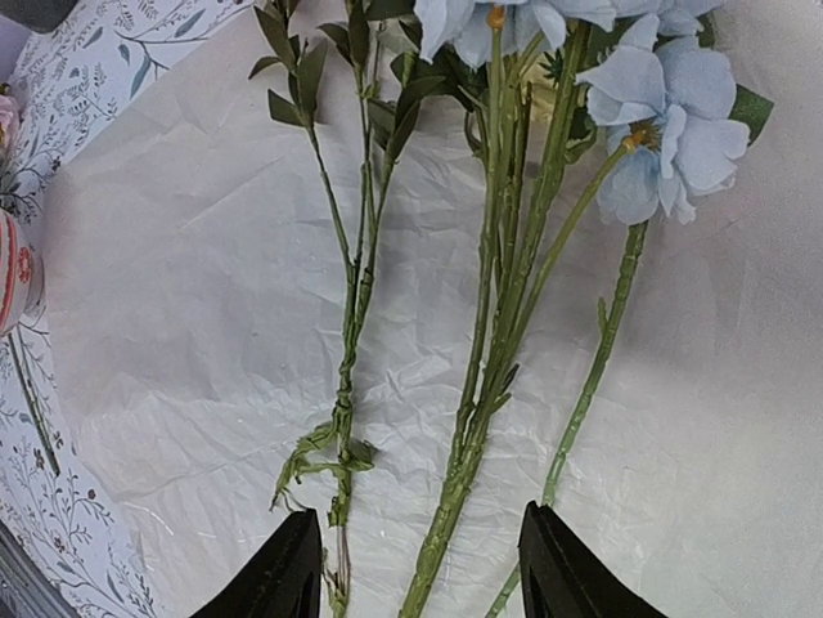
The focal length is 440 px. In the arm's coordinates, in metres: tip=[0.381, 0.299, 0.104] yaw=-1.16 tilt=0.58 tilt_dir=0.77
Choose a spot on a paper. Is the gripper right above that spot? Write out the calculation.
Paper: pixel (193, 256)
Where the gripper would land: (465, 451)
Offset right in the image ≈ -0.147 m
Offset up in the image ≈ 0.097 m
Image right, in the arm's axes = (cos(yaw), sin(yaw)) = (cos(-1.16), sin(-1.16)) = (0.399, -0.917)
Image up, in the arm's axes = (-sin(yaw), cos(yaw)) = (0.917, 0.399)
Move = offset right × image right + offset up × image up = -0.147 × (0.399, -0.917) + 0.097 × (0.917, 0.399) = (0.030, 0.174) m
New position = tip + move = (0.381, 0.299) + (0.030, 0.174) = (0.411, 0.473) m
Distance to move = √(0.030² + 0.174²) = 0.177 m
Lined up (within 0.02 m)? 0.177 ≥ 0.02, so no
